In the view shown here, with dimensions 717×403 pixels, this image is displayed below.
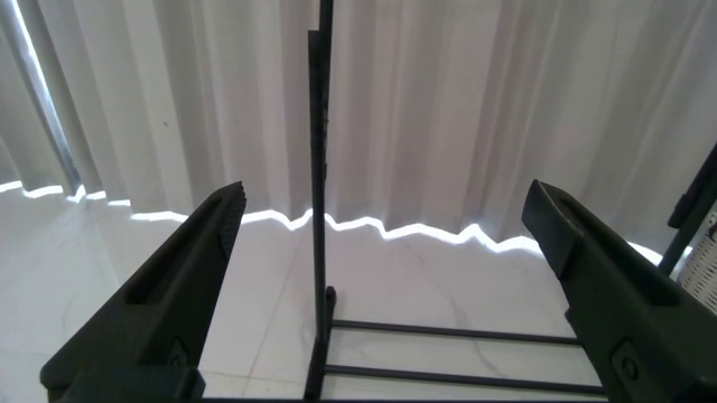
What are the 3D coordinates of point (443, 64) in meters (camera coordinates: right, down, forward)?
(0.261, -0.423, 1.114)

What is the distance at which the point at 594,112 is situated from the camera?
112.9cm

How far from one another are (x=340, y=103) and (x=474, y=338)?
817mm

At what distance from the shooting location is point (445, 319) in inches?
42.00

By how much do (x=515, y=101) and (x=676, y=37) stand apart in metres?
0.44

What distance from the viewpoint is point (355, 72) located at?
1.15 m

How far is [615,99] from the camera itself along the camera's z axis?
1.11 metres

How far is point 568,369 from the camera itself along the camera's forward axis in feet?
3.08

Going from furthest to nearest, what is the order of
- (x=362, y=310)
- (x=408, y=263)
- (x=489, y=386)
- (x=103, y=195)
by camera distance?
1. (x=103, y=195)
2. (x=408, y=263)
3. (x=362, y=310)
4. (x=489, y=386)

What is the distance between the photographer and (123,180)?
1.39 meters

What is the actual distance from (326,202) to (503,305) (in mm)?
693

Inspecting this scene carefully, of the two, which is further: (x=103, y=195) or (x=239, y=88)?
(x=103, y=195)

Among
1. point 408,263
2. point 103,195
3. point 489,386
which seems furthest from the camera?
point 103,195

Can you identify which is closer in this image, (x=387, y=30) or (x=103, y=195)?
(x=387, y=30)

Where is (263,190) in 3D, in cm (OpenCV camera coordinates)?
(-35.2, -4.6, 138.2)

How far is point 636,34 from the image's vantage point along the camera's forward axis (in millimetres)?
1023

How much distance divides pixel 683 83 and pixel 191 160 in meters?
1.59

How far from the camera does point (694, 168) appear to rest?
118.3 centimetres

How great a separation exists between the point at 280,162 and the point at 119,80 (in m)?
0.58

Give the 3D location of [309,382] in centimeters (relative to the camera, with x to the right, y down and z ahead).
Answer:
(-10.9, 41.1, 83.6)

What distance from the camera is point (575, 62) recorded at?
107.1 cm

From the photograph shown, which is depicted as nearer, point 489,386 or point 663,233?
point 489,386

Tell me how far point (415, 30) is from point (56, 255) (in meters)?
1.34
